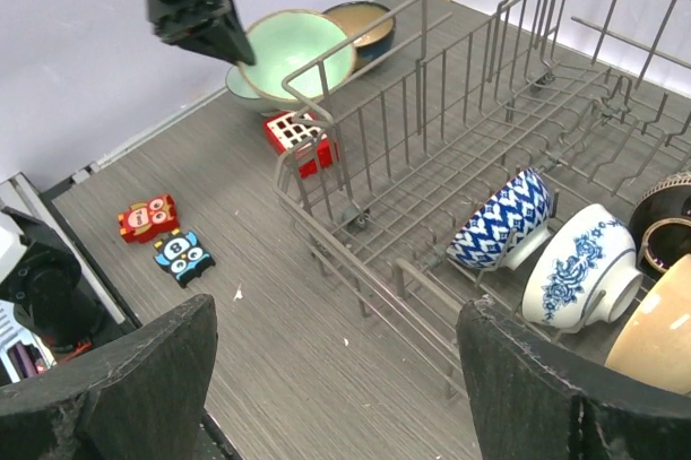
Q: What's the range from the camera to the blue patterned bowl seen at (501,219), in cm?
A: 42.0
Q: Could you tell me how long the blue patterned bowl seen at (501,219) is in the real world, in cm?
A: 10.1
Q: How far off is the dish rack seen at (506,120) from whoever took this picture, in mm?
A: 652
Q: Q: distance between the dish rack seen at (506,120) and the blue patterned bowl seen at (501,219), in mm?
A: 286
